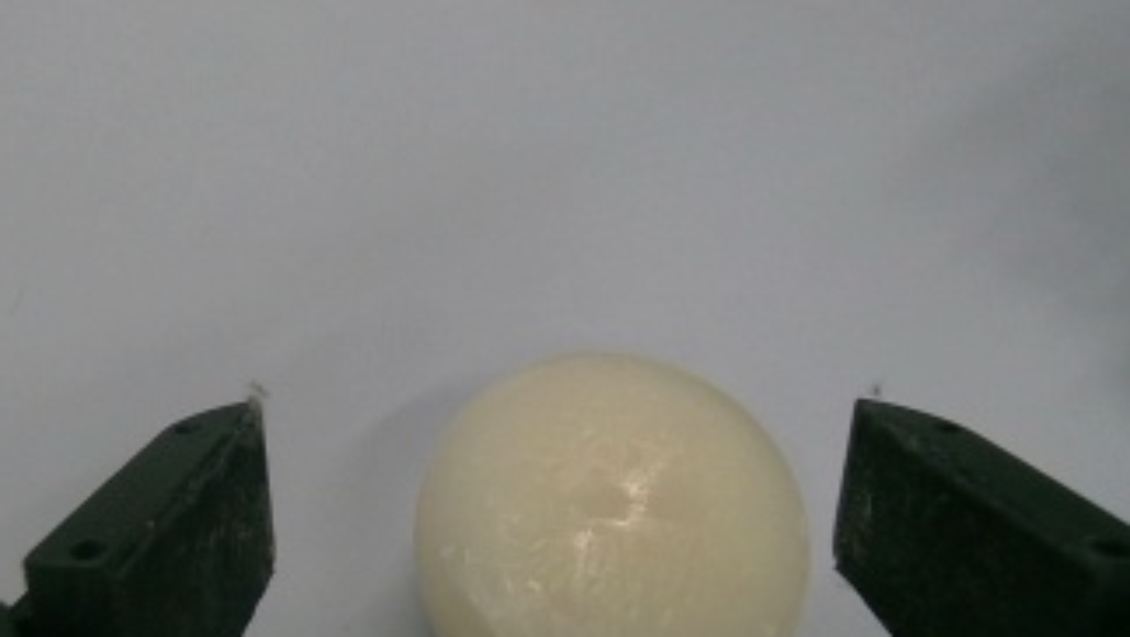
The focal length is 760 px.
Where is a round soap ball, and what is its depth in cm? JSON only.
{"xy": [613, 519], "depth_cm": 12.1}
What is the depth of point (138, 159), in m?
0.206
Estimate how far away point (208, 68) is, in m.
0.226
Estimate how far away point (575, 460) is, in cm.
12.5
